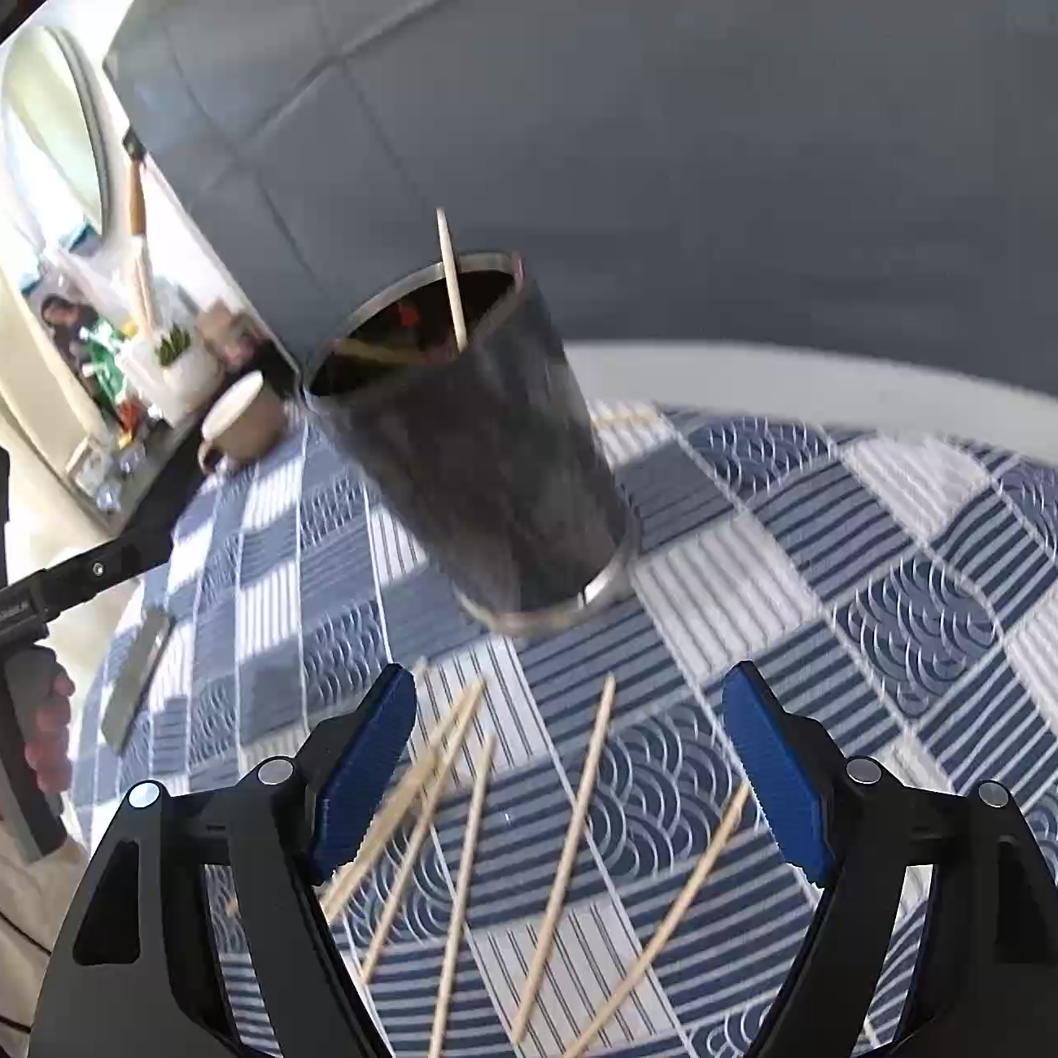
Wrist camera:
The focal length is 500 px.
How much is the width of the dark cup?
Answer:
9.0 cm
Please identify which of the mug located at (245, 424) and the wooden chopstick located at (606, 696) is nearest the camera.
Answer:
The wooden chopstick
Of the small plant and the dark cup, which lies nearer to the camera?
Answer:
The dark cup
